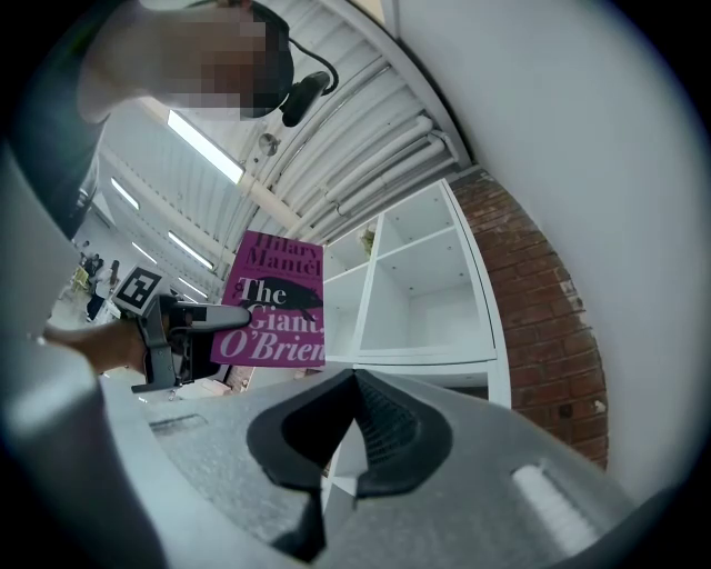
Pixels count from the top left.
Note to self: check how much farther the spot at (x=221, y=390) is from the camera than the spot at (x=494, y=230). Measure in centimeters. Number only.
Answer: 89.3
Which is closer to where the photo was taken from, the spot at (x=203, y=280) or the spot at (x=304, y=130)?
Answer: spot at (x=304, y=130)
How far does the camera sit from the spot at (x=326, y=325), in centimeters? Number only.
Answer: 85.6
